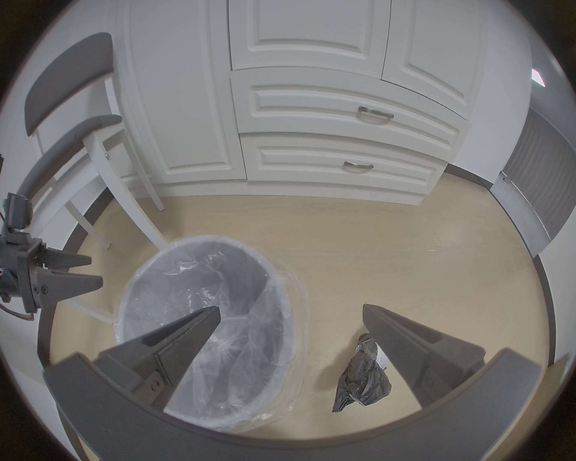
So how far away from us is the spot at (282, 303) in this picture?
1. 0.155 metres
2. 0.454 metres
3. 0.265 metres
1
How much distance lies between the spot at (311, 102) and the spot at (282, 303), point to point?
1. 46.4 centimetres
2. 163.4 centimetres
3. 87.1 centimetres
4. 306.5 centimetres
1
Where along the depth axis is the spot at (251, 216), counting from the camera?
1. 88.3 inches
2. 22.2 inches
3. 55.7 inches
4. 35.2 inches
2
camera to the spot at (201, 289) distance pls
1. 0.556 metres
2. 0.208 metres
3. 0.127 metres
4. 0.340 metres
2
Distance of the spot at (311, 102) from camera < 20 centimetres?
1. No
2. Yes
1
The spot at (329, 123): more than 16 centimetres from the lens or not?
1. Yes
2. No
1
